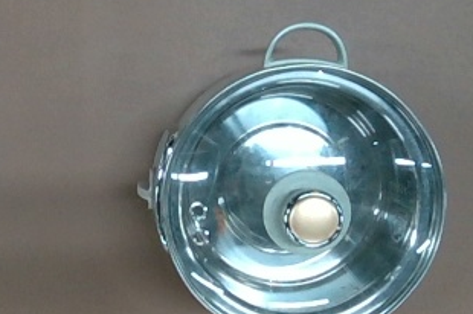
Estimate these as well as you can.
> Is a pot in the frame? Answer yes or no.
yes
